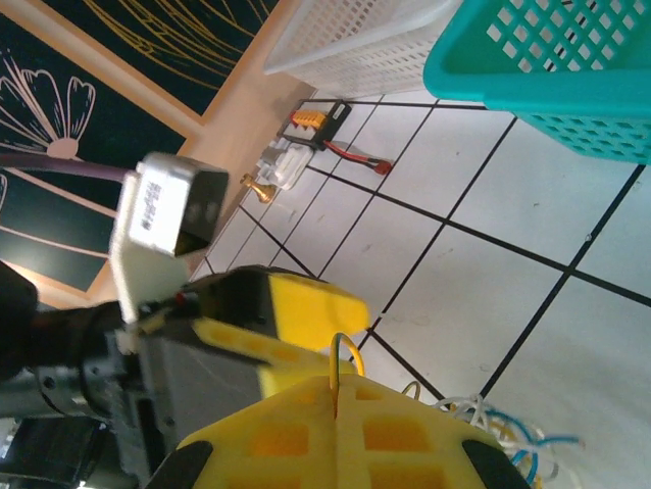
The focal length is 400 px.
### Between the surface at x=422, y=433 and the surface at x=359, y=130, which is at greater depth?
surface at x=359, y=130

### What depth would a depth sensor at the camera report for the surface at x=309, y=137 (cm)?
52.7

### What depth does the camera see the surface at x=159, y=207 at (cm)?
17.1

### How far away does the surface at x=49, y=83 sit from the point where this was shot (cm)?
56.0

